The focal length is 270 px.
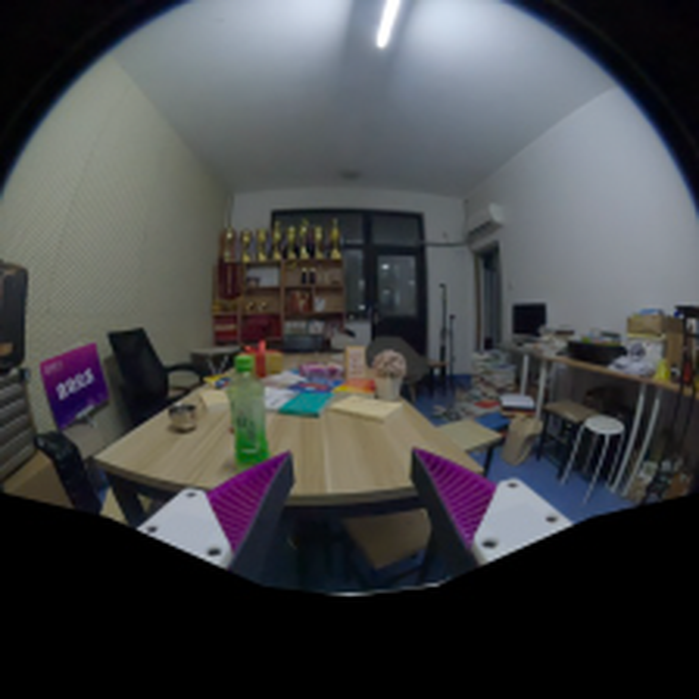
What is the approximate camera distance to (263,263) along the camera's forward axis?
3.46 meters

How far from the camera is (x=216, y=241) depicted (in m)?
3.20

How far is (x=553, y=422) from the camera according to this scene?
1.87m

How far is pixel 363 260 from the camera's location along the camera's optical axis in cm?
379.0

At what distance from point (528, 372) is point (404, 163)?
290.7cm

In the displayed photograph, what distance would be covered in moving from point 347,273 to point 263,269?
1.19 metres

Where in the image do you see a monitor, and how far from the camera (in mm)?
(532, 319), 2349 mm

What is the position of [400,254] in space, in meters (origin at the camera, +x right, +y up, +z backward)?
(0.735, 1.386, -3.830)

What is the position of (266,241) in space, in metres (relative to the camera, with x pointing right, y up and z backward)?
(-1.170, 1.471, -3.457)

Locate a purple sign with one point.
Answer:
(76, 385)

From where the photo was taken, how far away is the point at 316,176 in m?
3.22

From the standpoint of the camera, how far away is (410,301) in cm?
390.5

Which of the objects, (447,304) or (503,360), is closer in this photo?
(503,360)

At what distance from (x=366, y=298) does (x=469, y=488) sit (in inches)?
150.80

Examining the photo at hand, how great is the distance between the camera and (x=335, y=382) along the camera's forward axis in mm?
1148

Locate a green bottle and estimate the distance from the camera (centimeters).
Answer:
(248, 410), 44.0 centimeters

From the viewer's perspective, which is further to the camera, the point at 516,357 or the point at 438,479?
the point at 516,357

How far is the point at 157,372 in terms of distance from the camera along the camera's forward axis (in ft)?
5.08

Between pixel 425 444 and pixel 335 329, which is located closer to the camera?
pixel 425 444

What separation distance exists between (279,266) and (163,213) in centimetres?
183.8

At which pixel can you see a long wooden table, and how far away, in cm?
(338, 457), 52.3 cm
